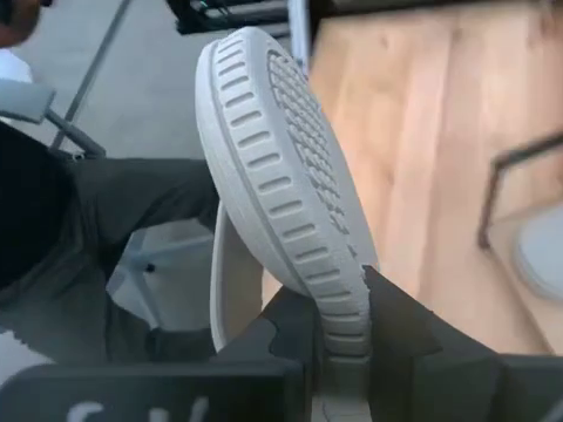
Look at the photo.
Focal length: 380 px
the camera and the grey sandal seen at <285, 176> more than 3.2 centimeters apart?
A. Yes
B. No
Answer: A
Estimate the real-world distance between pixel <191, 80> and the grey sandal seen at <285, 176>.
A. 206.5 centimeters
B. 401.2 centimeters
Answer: A
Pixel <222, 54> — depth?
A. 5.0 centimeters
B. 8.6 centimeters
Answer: B
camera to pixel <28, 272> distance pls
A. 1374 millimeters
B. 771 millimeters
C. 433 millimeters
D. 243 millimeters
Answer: B
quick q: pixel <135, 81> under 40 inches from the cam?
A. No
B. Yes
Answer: A
